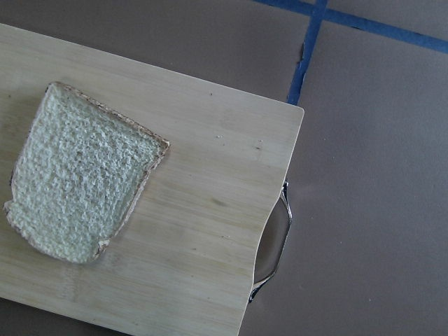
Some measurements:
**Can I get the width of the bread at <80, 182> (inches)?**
4.3 in

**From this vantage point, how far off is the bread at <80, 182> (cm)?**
28.2 cm

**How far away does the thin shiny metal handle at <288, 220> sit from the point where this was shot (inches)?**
11.8 in

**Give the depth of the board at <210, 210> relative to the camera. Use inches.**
11.3 in

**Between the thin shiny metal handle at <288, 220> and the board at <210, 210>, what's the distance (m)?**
0.073 m

